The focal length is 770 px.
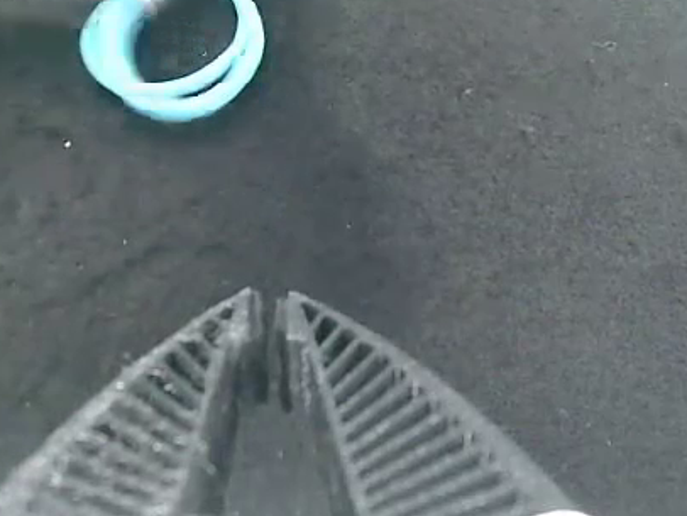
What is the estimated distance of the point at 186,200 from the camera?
22.4cm

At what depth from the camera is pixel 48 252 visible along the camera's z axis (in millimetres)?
213

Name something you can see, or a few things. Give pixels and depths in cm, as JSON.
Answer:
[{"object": "strap", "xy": [180, 66], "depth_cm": 24.7}, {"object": "black table", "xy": [611, 117], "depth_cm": 25.4}]

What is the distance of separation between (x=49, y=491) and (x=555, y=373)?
153 millimetres

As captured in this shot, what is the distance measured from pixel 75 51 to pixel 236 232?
0.276ft

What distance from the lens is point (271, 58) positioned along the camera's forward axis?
0.249m

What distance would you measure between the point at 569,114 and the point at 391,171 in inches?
2.58

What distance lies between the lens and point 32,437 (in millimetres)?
190

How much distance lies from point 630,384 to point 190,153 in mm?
142

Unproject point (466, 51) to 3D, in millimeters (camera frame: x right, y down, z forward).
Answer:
(42, -71, 259)

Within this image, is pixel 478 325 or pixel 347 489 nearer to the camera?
pixel 347 489

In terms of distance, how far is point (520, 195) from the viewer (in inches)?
9.31

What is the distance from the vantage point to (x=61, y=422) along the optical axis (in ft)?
0.632

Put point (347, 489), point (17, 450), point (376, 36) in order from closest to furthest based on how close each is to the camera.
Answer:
point (347, 489)
point (17, 450)
point (376, 36)

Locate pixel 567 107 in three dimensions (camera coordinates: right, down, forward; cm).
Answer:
(7.4, -5.0, 25.4)

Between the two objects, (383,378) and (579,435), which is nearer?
(383,378)

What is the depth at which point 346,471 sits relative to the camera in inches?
3.79

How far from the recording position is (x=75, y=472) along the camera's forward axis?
9.3cm
